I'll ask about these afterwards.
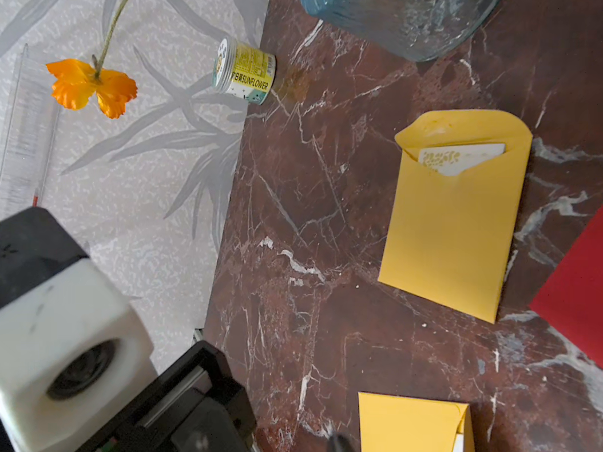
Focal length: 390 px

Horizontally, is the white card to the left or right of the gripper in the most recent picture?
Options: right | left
right
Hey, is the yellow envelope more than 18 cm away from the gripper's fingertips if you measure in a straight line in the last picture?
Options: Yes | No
Yes
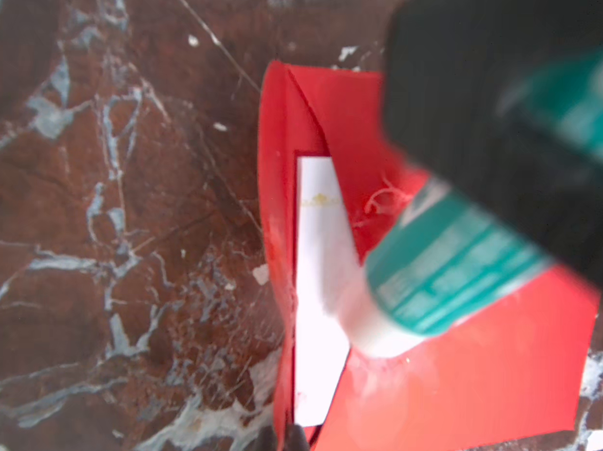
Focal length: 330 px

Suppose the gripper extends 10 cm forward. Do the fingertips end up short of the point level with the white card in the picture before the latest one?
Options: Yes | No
Yes
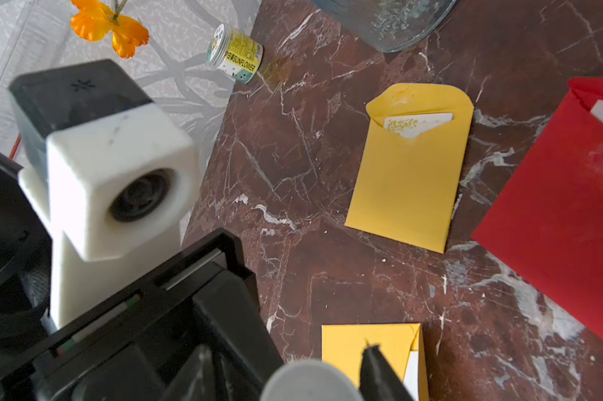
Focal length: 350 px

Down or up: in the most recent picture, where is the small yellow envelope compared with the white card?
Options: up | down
down
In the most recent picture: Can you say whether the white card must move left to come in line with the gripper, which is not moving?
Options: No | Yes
Yes
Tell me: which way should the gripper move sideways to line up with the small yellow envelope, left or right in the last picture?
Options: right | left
right
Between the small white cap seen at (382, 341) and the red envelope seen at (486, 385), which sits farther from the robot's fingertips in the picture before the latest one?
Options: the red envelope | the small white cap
the red envelope
